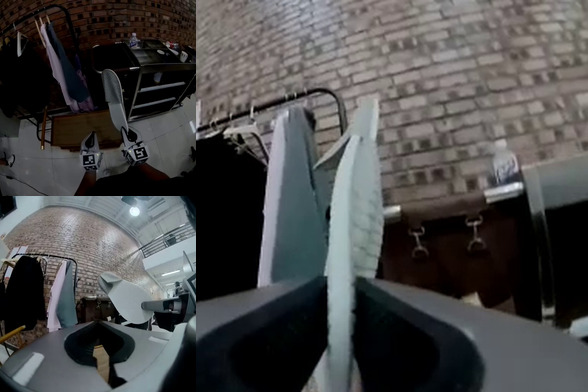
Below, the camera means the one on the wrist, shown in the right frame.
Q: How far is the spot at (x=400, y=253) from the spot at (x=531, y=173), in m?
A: Roughly 0.282 m in a straight line.
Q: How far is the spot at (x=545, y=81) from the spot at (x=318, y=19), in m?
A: Roughly 1.172 m in a straight line.
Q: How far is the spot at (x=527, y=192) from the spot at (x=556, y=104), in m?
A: Roughly 0.697 m in a straight line.
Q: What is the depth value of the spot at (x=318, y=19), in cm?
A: Roughly 102.1 cm from the viewpoint.
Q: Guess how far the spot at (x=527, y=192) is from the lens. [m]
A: 0.393 m from the camera.
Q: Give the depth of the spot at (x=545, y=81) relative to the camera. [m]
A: Depth: 0.832 m.
